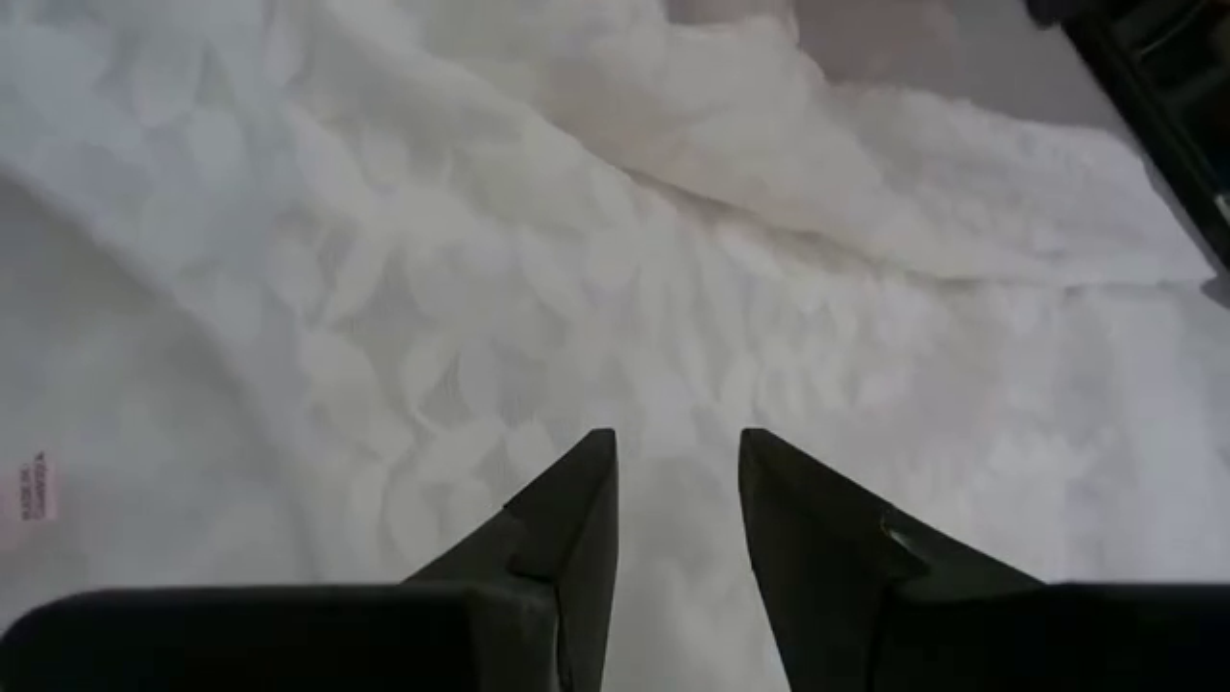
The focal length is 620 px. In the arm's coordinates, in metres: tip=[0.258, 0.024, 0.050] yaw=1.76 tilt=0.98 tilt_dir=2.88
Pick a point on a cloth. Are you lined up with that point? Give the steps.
Cloth: pixel (506, 223)
Going straight down, the gripper lands at: (548, 518)
Error right in the picture: about -0.018 m
Error up in the picture: about 0.081 m
Picture right, in the arm's axes = (cos(yaw), sin(yaw)) = (cos(1.76), sin(1.76)) = (-0.188, 0.982)
Picture up, in the arm's axes = (-sin(yaw), cos(yaw)) = (-0.982, -0.188)
Move = error right * picture right + error up * picture up = -0.018 * (-0.188, 0.982) + 0.081 * (-0.982, -0.188) = (-0.076, -0.033) m
Target = tip + move = (0.258, 0.024) + (-0.076, -0.033) = (0.182, -0.009) m
Length of the move = sqrt((-0.076)^2 + (-0.033)^2) = 0.083 m
Lined up (within 0.02 m)? 0.083 >= 0.02, so no
